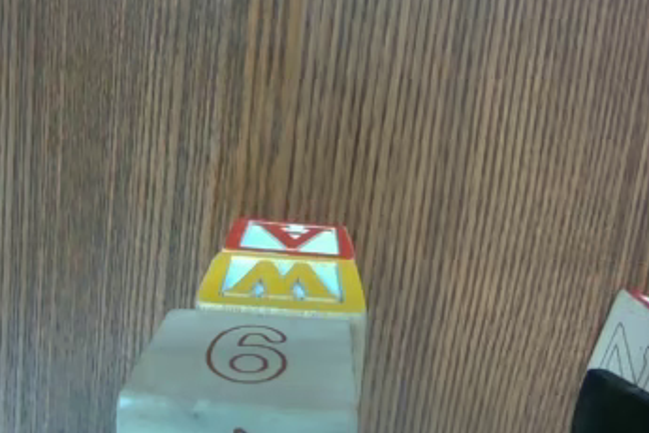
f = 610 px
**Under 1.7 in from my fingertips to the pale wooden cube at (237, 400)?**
Yes.

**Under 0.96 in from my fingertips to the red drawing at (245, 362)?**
Yes.

